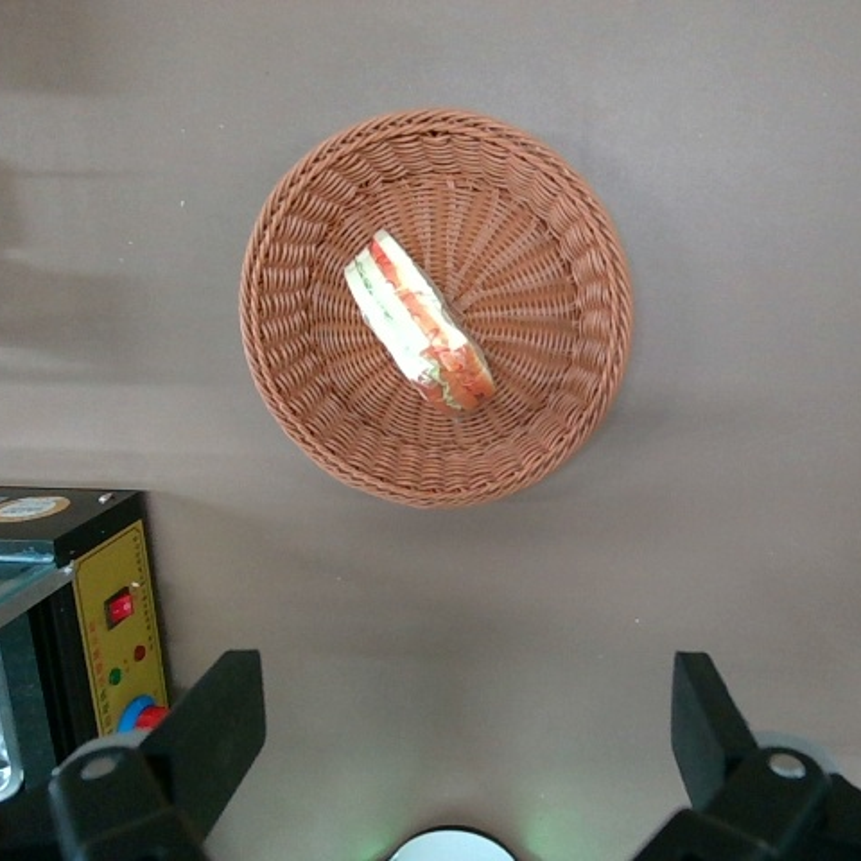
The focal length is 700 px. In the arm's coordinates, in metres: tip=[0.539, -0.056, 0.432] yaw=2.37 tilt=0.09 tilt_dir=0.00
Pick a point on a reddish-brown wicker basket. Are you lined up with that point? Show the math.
Reddish-brown wicker basket: at (549, 404)
Spot straight below the gripper: (538, 388)
Gap right in the image ~ 0.009 m
Gap up in the image ~ -0.012 m
Image right, in the arm's axes = (cos(yaw), sin(yaw)) = (cos(2.37), sin(2.37)) = (-0.717, 0.697)
Image up, in the arm's axes = (-sin(yaw), cos(yaw)) = (-0.697, -0.717)
Move = gap right * image right + gap up * image up = 0.009 * (-0.717, 0.697) + (-0.012) * (-0.697, -0.717) = (0.002, 0.015) m
Goal = tip + move = (0.539, -0.056) + (0.002, 0.015) = (0.541, -0.041) m
Length of the move = sqrt(0.002**2 + 0.015**2) = 0.015 m
Lined up (within 0.02 m)? 0.015 < 0.02, so yes
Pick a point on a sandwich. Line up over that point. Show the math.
Sandwich: at (417, 320)
Spot straight below the gripper: (538, 388)
Gap right in the image ~ -0.078 m
Gap up in the image ~ 0.062 m
Image right, in the arm's axes = (cos(yaw), sin(yaw)) = (cos(2.37), sin(2.37)) = (-0.717, 0.697)
Image up, in the arm's axes = (-sin(yaw), cos(yaw)) = (-0.697, -0.717)
Move = gap right * image right + gap up * image up = -0.078 * (-0.717, 0.697) + 0.062 * (-0.697, -0.717) = (0.013, -0.099) m
Goal = tip + move = (0.539, -0.056) + (0.013, -0.099) = (0.552, -0.155) m
Length of the move = sqrt(0.013**2 + (-0.099)**2) = 0.100 m
Lined up before moving (within 0.02 m)? 0.100 >= 0.02, so no
